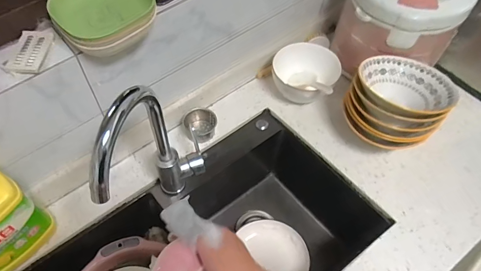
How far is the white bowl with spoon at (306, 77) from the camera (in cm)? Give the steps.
Edges: (272, 73), (341, 73)
Real size across the line of sight ≈ 15.7 cm
Size in the image = 341 − 272 = 69 px
Focal length ≈ 340 px
Distance from the camera = focal length × real size / size in the image = 340 × 15.7 / 69 = 77.4 cm
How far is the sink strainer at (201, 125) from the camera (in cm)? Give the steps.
Edges: (181, 122), (217, 122)
Real size across the line of sight ≈ 8.1 cm
Size in the image = 217 − 181 = 36 px
Distance from the camera = focal length × real size / size in the image = 340 × 8.1 / 36 = 76.5 cm
